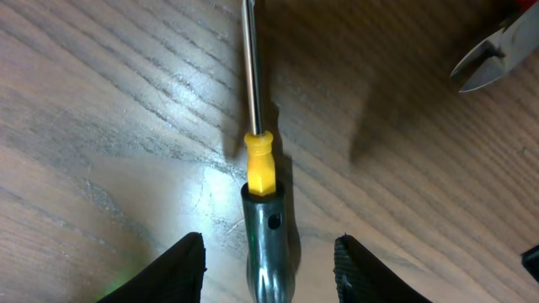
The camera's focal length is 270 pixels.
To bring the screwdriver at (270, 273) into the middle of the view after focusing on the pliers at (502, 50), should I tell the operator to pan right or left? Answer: left
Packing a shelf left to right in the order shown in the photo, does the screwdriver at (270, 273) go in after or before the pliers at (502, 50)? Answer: before
